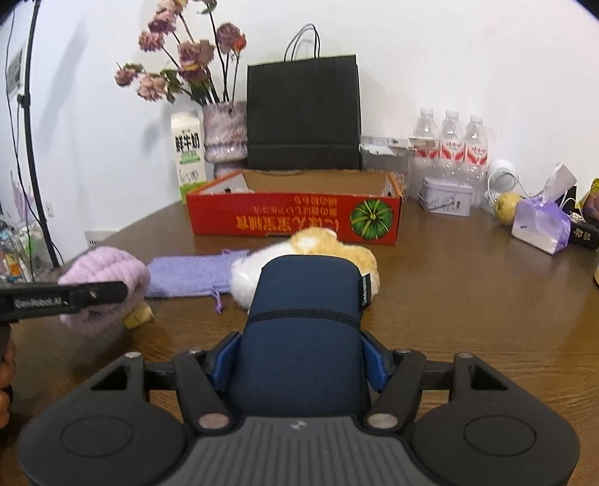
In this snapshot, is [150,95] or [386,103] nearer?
[150,95]

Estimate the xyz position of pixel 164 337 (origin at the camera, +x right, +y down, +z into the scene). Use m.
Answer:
(-0.119, 0.081, 0.222)

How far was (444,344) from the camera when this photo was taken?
0.204 m

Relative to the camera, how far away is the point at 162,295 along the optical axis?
282mm

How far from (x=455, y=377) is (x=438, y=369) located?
0.013 m

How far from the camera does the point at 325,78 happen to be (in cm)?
52.2

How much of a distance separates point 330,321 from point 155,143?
925 mm

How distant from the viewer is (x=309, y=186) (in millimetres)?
606

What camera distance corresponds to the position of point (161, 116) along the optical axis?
2.545 feet

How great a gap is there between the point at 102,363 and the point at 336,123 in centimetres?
55.8

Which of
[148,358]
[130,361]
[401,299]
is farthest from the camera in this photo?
[401,299]

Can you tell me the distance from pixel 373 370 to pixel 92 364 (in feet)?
0.763

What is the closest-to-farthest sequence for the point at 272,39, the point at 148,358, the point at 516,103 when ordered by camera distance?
1. the point at 148,358
2. the point at 516,103
3. the point at 272,39

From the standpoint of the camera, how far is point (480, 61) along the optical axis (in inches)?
19.03

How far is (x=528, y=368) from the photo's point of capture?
16.1 cm

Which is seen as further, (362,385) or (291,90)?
(291,90)

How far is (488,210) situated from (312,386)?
0.655 meters

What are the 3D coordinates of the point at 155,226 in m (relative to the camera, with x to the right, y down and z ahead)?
(-0.288, -0.038, 0.525)

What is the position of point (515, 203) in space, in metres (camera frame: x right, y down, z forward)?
(0.414, -0.087, 0.436)

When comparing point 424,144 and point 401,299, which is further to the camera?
point 424,144

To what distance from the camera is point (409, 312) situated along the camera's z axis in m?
0.248

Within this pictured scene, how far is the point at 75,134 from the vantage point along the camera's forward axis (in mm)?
902

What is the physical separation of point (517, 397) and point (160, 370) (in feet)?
0.357
